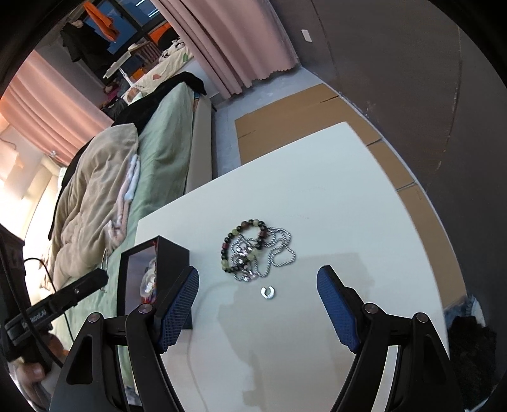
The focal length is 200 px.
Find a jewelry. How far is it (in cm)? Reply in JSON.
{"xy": [275, 239], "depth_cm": 21.9}
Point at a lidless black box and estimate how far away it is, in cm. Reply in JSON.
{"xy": [170, 258], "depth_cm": 22.8}
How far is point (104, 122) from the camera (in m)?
1.249
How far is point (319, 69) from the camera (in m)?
0.979
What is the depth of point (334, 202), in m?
0.203
